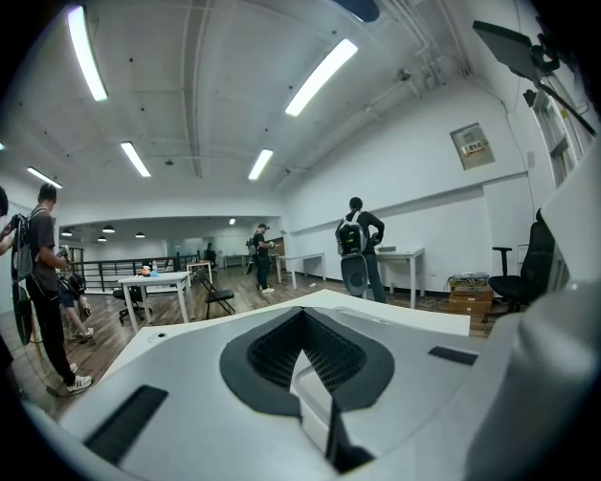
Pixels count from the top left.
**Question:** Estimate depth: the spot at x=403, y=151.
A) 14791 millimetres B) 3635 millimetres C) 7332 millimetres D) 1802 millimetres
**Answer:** D

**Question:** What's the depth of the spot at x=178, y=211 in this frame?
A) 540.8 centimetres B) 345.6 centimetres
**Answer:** B

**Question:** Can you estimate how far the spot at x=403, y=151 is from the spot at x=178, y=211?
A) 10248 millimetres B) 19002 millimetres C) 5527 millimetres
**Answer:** C

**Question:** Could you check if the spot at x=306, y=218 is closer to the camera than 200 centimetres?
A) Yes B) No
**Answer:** B

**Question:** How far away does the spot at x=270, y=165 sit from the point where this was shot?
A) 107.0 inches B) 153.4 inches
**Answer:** B

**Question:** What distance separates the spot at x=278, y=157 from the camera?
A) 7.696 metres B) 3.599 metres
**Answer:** B

